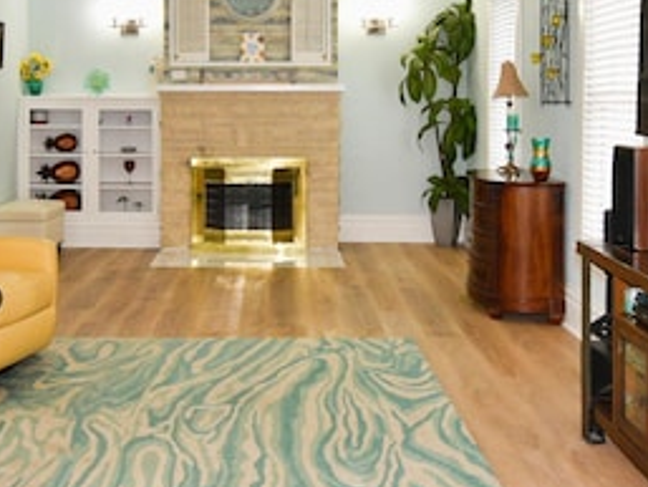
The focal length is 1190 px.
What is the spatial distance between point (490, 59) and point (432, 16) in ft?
3.68

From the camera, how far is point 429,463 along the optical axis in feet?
13.1

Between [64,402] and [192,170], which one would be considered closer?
[64,402]

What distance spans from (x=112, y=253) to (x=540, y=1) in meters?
3.88

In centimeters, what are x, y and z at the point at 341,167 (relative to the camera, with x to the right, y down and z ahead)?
(14, -62, 970)

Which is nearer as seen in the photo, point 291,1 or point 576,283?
point 576,283

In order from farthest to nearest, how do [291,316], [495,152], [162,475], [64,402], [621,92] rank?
[495,152], [291,316], [621,92], [64,402], [162,475]

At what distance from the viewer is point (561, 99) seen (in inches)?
261

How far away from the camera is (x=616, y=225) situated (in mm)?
4077

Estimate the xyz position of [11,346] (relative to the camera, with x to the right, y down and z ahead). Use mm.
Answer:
(-1298, 429, 4851)

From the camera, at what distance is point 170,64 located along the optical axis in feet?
30.9

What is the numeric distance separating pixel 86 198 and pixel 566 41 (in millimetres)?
4431

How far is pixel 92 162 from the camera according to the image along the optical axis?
30.8ft

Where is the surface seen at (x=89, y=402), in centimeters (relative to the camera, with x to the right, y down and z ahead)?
(-94, 63, 469)

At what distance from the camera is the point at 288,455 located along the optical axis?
405 centimetres

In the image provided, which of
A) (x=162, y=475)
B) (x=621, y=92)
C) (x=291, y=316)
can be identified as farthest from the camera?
(x=291, y=316)

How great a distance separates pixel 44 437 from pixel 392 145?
5.90 m

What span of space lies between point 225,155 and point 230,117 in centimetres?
30

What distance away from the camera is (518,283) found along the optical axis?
6528mm

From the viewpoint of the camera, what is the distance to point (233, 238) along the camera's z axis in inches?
360

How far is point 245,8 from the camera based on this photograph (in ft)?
30.7

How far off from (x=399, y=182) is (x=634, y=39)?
4.46 m

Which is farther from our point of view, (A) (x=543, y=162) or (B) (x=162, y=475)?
(A) (x=543, y=162)
